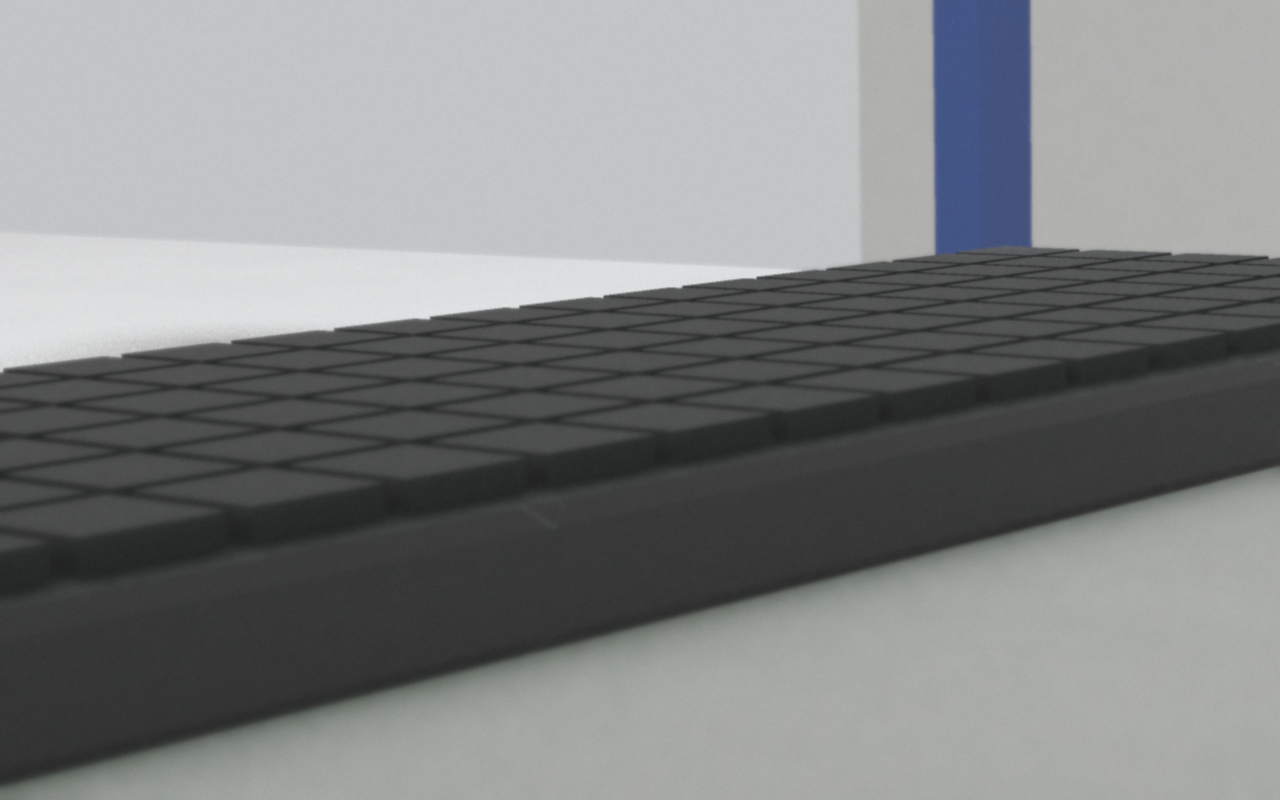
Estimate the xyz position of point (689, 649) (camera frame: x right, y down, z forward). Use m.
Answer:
(0.005, 0.023, 0.276)

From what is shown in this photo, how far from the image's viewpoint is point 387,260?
0.766 meters

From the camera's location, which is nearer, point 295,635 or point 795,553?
point 295,635

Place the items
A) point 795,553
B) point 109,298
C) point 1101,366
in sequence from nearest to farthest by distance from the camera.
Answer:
point 795,553, point 1101,366, point 109,298

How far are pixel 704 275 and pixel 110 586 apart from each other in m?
0.465

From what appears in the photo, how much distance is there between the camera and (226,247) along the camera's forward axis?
0.827 m

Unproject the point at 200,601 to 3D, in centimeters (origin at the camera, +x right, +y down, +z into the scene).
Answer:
(-3.6, 1.6, 24.2)

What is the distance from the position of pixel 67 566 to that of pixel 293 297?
1.376 ft

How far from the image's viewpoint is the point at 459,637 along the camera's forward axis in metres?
0.265

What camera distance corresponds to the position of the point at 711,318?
424 mm

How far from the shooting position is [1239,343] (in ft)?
1.269

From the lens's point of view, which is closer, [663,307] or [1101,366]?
[1101,366]

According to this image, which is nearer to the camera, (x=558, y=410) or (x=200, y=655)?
(x=200, y=655)

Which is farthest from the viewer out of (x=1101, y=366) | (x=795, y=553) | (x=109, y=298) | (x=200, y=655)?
(x=109, y=298)

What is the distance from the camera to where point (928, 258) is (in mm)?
516

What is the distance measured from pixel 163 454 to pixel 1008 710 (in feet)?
0.306

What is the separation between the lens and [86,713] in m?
0.234

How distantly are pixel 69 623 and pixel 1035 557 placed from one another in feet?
0.407

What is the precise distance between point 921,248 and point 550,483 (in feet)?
15.445

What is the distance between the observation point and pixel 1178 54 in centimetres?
436.0

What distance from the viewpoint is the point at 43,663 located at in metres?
0.230

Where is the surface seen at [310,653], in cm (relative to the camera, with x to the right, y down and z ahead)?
(-2.8, 2.2, 25.2)

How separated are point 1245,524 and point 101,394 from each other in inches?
5.22
